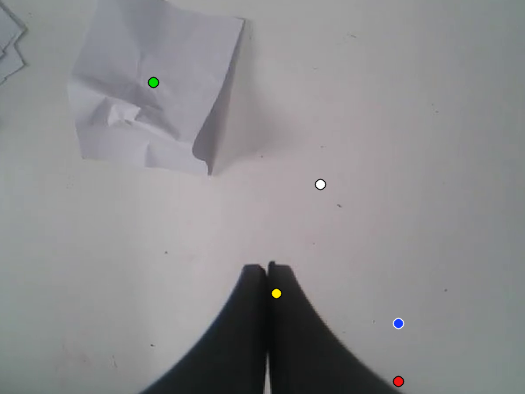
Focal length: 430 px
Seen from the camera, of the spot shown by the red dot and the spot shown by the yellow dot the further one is the spot shown by the red dot.
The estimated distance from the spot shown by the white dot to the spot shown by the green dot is 14.4 cm.
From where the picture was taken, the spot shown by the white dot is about 32.3 cm away.
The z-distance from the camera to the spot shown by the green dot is 31.6 cm.
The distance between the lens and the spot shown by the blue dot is 33.1 cm.
